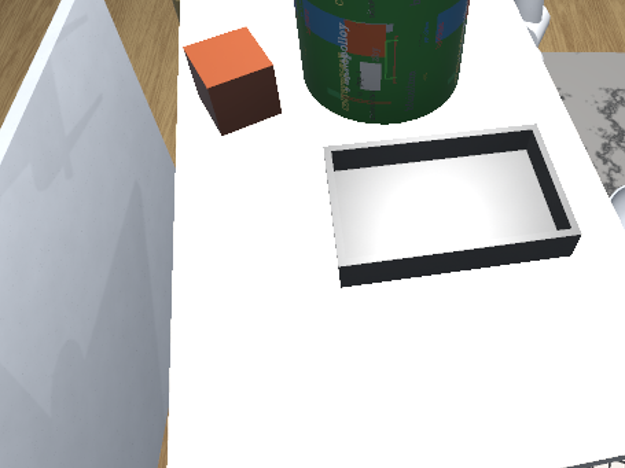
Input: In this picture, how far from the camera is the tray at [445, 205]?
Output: Roughly 26.4 cm.
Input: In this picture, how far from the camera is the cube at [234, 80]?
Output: Roughly 27.7 cm.
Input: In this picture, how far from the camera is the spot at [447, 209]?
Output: Roughly 26.3 cm.
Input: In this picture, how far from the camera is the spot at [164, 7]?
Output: Roughly 226.4 cm.
